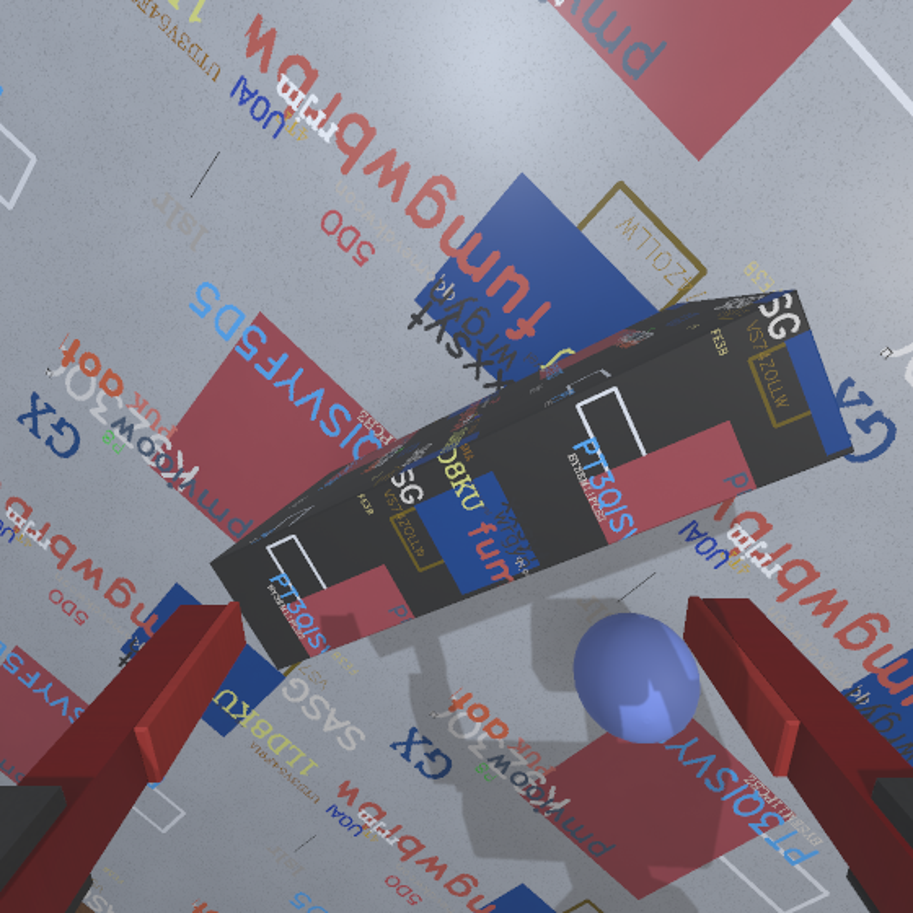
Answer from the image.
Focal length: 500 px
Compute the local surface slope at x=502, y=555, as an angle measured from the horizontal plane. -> 0 degrees.
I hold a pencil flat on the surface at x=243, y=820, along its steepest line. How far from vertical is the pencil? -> 90 degrees.
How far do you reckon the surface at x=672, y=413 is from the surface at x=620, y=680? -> 6 in.
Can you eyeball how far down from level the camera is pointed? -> 72 degrees.
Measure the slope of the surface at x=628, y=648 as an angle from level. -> 63 degrees.
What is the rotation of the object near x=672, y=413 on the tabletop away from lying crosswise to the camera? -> 27 degrees.
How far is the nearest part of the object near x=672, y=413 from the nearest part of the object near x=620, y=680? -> 3 in.
